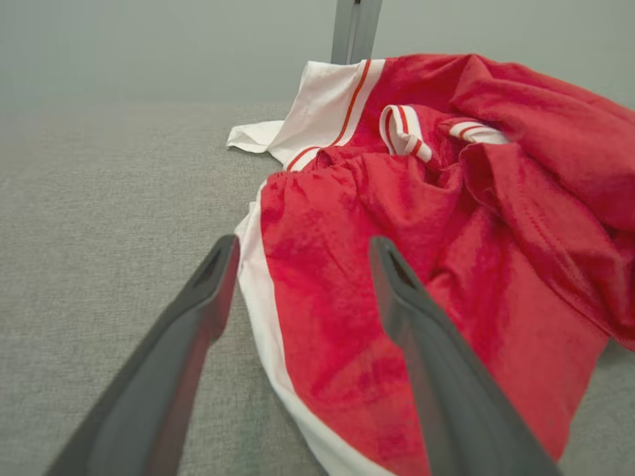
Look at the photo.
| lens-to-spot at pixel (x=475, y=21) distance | 60.7 cm. |
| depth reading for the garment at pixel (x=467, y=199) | 18.8 cm. |
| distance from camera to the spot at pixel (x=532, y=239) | 16.2 cm. |
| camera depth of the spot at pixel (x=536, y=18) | 62.2 cm. |
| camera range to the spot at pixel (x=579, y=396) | 14.6 cm. |
